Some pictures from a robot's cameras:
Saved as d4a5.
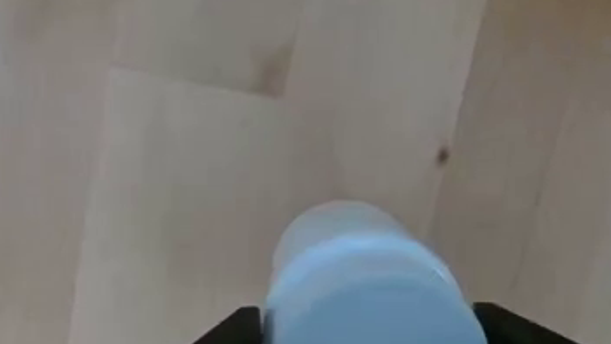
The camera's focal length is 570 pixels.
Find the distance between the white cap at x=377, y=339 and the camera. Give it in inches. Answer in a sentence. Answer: The white cap at x=377, y=339 sits about 3.3 inches away.
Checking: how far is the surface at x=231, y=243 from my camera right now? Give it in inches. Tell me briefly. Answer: Depth: 6.2 inches.
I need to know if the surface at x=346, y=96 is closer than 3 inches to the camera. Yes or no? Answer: No
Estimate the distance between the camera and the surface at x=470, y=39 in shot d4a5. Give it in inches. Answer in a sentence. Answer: The camera is 6.1 inches from the surface at x=470, y=39 in shot d4a5.
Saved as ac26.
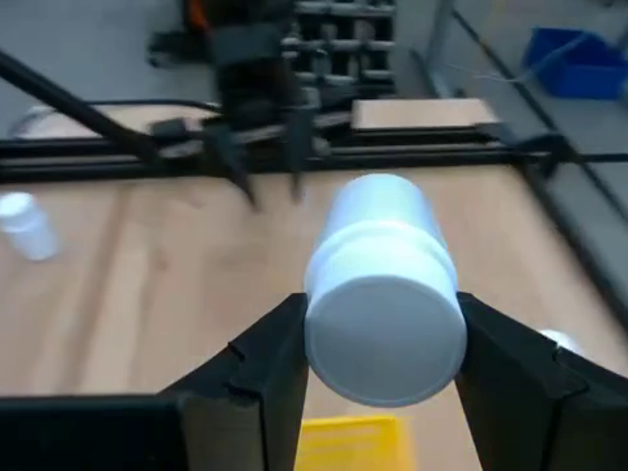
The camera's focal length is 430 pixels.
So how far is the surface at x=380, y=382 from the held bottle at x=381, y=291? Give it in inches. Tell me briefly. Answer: approx 0.9 inches
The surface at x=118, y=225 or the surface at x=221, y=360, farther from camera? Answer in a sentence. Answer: The surface at x=118, y=225 is further away.
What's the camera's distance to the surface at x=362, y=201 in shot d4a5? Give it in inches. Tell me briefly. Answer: 6.2 inches or so.
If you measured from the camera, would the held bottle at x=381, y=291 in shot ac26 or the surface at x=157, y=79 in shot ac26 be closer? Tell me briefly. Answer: The held bottle at x=381, y=291 in shot ac26, it seems.
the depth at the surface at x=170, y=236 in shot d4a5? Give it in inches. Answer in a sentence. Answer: Its depth is about 6.1 inches.
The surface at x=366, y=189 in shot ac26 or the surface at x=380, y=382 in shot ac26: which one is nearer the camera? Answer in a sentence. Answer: The surface at x=380, y=382 in shot ac26 is in front.
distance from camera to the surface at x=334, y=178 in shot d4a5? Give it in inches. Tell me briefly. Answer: Maybe 6.1 inches.
